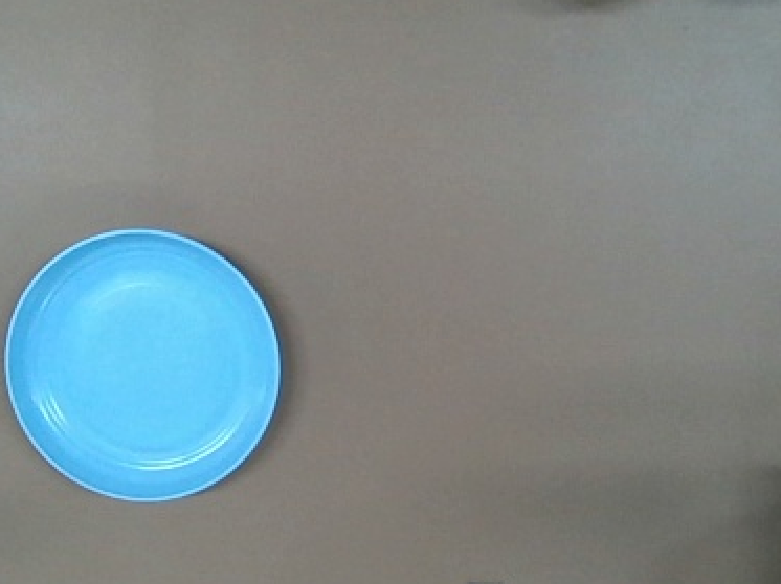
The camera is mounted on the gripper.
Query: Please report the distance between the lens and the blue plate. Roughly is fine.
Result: about 599 mm
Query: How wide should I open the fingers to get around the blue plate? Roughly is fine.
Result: about 200 mm
